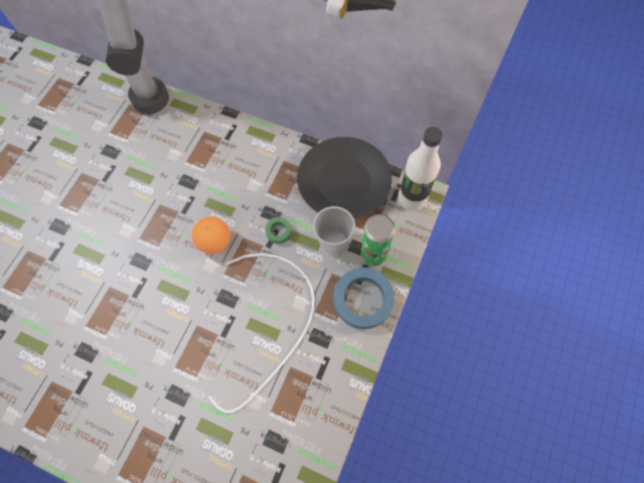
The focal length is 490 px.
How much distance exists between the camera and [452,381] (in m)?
1.61

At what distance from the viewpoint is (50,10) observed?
1.73 m

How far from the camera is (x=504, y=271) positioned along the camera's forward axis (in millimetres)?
1746

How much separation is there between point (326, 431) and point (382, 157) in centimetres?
55.5

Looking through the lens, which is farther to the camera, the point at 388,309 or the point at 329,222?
the point at 329,222

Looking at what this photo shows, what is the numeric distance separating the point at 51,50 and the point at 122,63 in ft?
1.18

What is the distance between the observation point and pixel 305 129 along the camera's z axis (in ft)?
5.68

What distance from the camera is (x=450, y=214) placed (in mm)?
1832

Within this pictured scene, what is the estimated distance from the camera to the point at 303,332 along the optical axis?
92.8 cm

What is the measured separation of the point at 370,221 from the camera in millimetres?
868

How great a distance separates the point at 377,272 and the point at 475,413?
34.49 inches

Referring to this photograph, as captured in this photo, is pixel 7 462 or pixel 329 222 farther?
pixel 7 462

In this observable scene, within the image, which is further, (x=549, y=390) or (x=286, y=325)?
(x=549, y=390)

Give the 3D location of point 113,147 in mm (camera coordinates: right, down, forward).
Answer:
(-462, -208, 1094)

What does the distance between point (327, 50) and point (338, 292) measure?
2.402 ft

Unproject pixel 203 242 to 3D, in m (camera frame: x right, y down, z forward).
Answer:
(-0.225, 0.001, 0.940)

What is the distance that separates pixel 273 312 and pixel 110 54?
0.59 m

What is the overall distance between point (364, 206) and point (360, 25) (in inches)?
19.60

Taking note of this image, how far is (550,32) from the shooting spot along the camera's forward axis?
214.9 centimetres

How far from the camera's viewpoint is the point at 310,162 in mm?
1054

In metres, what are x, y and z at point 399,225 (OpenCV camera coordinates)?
(0.159, -0.032, 1.011)
